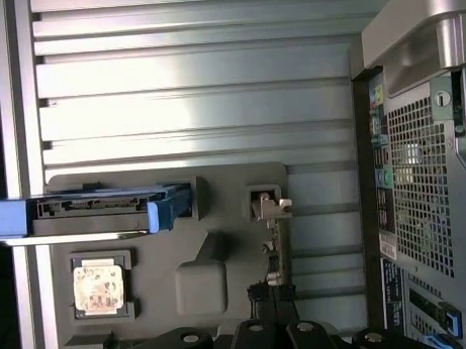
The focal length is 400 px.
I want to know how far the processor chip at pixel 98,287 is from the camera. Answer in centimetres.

34.9 cm.

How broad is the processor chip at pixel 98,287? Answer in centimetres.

4.4 cm.

